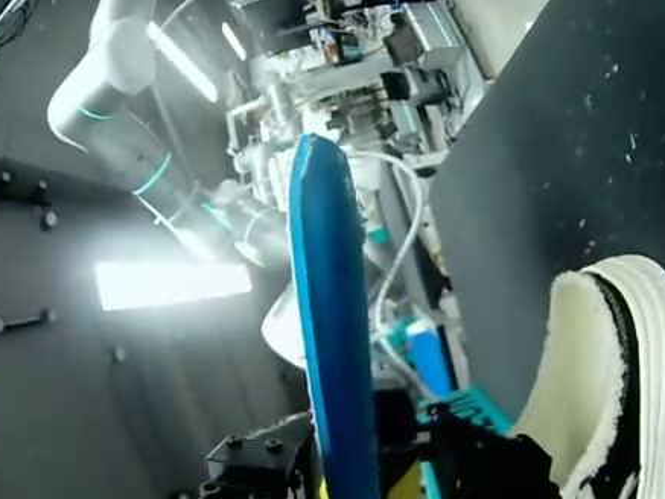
Point [216, 238] lies at roughly 0.6m from the camera.
When point [372, 60] and point [431, 169] are compared by camera distance, the farther is point [372, 60].
Looking through the camera, point [445, 368] is about 1.3m away.
Relative to the camera, point [439, 98] sits at a depth of 2.0m.
